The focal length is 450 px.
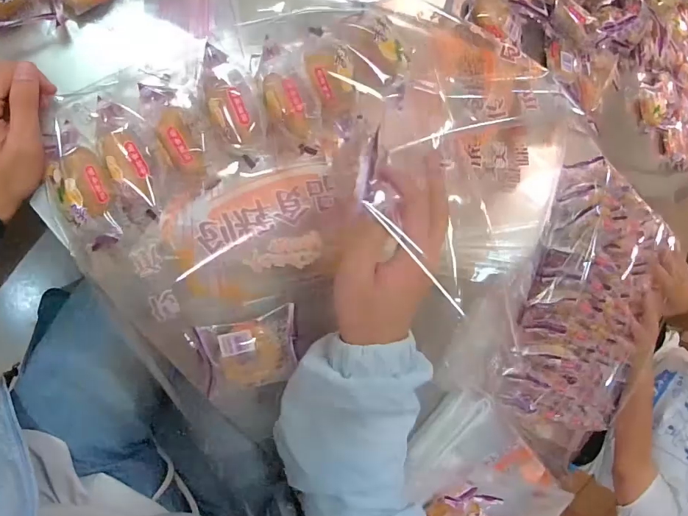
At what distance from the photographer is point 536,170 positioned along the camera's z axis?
1.672 ft

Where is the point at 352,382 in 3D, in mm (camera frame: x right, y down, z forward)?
(8, 89, 321)

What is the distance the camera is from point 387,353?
329mm

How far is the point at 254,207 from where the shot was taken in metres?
0.37

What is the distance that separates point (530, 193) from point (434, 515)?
382mm

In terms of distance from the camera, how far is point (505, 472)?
1.811 ft

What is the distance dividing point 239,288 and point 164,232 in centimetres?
7.9

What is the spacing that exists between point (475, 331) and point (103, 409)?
40.5cm

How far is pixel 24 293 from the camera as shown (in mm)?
958

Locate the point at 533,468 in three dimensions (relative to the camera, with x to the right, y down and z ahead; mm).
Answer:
(295, 305, 574)

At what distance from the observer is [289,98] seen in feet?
1.01

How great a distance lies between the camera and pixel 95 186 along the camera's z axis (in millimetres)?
264

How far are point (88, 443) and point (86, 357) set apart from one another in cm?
9.0

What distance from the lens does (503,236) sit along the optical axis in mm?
492

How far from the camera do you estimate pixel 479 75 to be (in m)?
0.44

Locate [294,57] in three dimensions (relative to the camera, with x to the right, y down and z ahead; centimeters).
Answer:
(-3.4, -15.9, 33.6)
